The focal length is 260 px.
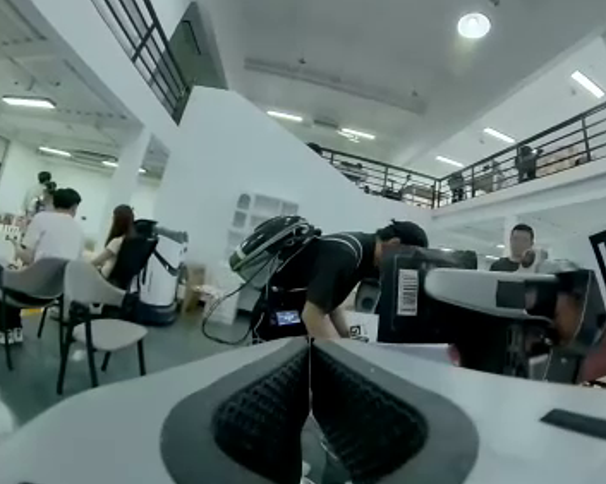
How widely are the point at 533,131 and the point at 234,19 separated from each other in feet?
29.075

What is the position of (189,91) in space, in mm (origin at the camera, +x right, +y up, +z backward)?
(-2488, 3196, -4792)

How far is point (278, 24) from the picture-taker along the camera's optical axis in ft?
16.343

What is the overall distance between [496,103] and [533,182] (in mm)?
3221

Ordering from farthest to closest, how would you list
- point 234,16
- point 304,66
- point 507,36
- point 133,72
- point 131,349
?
point 304,66 > point 234,16 > point 507,36 > point 133,72 > point 131,349

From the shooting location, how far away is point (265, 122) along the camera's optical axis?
4.572 metres

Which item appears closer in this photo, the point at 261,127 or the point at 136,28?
the point at 136,28

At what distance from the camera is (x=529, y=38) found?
3254 mm

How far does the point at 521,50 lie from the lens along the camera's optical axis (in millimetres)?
3619

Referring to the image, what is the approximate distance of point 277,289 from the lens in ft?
3.936

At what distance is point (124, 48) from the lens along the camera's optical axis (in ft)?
8.131

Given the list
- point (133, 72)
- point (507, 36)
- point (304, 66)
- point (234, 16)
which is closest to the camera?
point (133, 72)

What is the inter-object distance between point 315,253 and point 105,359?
1880mm

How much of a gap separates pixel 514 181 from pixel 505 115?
8.307 ft

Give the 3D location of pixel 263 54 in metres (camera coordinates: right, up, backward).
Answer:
(-1.147, 5.215, -6.085)

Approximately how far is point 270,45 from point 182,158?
418.1 centimetres

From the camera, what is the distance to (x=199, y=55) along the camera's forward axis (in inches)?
247.96

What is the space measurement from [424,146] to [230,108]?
672.1cm

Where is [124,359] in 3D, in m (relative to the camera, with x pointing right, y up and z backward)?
(-1.555, -1.062, -1.962)

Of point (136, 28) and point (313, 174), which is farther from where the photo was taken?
point (313, 174)

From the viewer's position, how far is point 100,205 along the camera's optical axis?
7030 mm

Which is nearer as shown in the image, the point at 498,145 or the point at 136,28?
the point at 136,28

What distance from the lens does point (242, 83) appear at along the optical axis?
741.0cm
